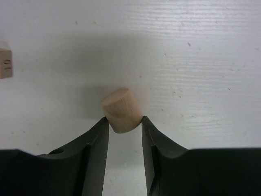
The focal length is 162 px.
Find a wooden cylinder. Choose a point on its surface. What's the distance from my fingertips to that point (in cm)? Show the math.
Where the fingertips would meet: pixel (125, 119), depth ≈ 14.9 cm
Wooden cylinder: pixel (121, 110), depth ≈ 13.4 cm
Ahead = object depth − fingertip depth = 13.4 − 14.9 = -1.5 cm
Right of the fingertips ≈ -0.3 cm
Down from the fingertips ≈ -1.0 cm
Total distance = √(ahead² + right² + down²) = √((-1.5)² + (-0.3)² + (-1.0)²) = 1.8 cm
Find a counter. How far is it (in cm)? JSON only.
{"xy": [195, 61], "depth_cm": 13.9}
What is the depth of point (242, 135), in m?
0.162
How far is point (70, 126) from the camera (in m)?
0.166
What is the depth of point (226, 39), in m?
0.132
